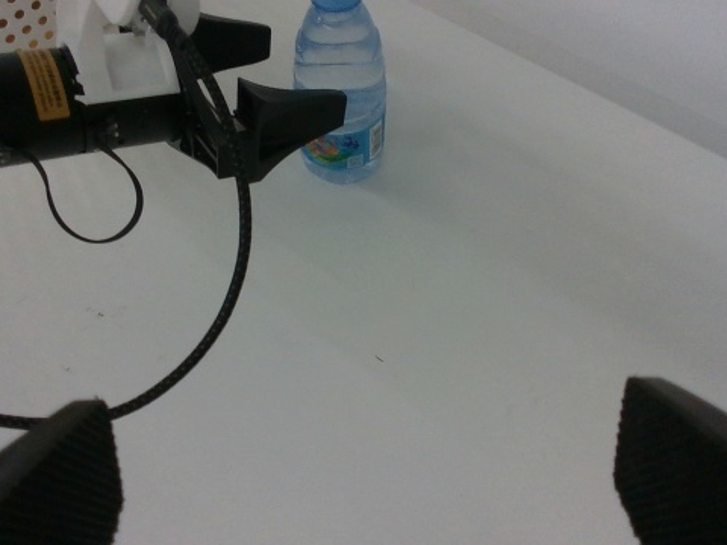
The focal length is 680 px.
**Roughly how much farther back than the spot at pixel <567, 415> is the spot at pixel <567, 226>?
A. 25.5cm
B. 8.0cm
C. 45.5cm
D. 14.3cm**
B. 8.0cm

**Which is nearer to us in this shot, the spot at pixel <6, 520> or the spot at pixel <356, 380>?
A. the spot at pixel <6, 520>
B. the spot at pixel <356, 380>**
A. the spot at pixel <6, 520>

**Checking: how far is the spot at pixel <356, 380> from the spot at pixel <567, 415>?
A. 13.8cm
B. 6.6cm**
A. 13.8cm

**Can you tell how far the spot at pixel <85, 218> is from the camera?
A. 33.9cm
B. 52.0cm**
B. 52.0cm

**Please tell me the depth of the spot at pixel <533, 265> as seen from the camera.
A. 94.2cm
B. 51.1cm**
B. 51.1cm

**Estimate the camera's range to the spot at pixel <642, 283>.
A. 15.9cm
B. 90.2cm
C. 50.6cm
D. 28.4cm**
C. 50.6cm

